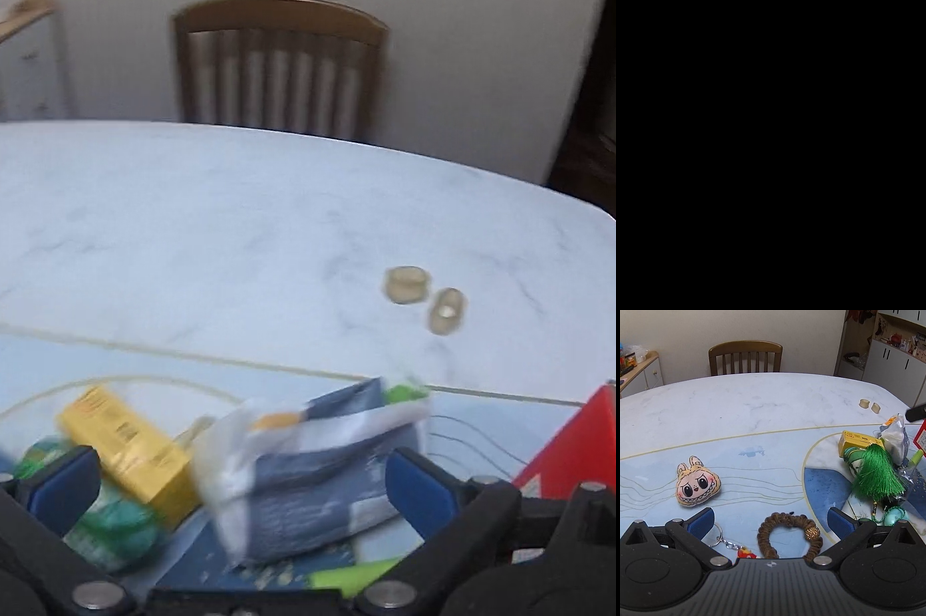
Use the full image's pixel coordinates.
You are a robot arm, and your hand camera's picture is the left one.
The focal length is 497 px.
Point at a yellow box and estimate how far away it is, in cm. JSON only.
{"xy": [130, 449], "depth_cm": 23.1}
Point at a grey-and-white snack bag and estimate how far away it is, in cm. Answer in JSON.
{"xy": [311, 469], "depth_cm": 20.4}
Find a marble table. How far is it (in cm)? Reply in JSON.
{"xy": [190, 215], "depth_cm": 39.9}
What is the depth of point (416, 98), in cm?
103.9
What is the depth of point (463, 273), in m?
0.360
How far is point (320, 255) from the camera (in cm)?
36.9
